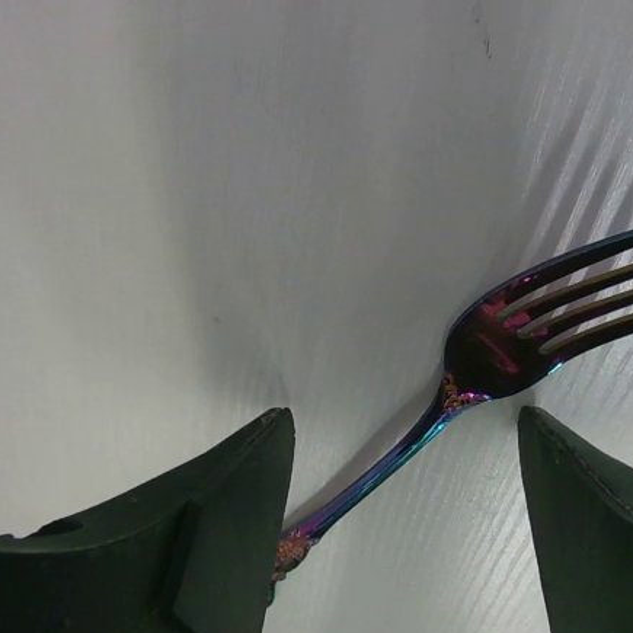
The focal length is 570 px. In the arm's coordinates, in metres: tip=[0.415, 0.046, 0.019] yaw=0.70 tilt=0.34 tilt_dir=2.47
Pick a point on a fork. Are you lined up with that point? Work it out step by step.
Fork: pixel (511, 341)
Where the gripper would land: (404, 416)
Error right in the picture: about 0.025 m
Error up in the picture: about 0.027 m
Picture right, in the arm's axes = (cos(yaw), sin(yaw)) = (cos(0.70), sin(0.70)) = (0.765, 0.644)
Picture up, in the arm's axes = (-sin(yaw), cos(yaw)) = (-0.644, 0.765)
Move = error right * picture right + error up * picture up = 0.025 * (0.765, 0.644) + 0.027 * (-0.644, 0.765) = (0.002, 0.037) m
Target = tip + move = (0.415, 0.046) + (0.002, 0.037) = (0.417, 0.083) m
Length of the move = sqrt(0.002^2 + 0.037^2) = 0.037 m
Lined up (within 0.02 m)? 0.037 >= 0.02, so no
